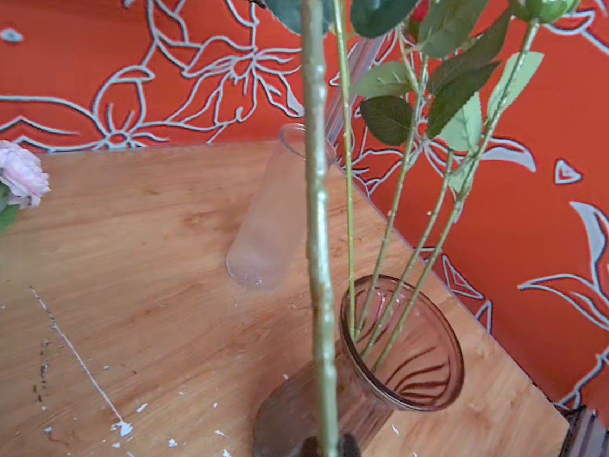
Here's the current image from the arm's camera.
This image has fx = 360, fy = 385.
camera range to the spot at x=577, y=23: 52 cm
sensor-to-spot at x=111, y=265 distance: 44 cm
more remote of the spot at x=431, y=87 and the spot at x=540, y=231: the spot at x=540, y=231
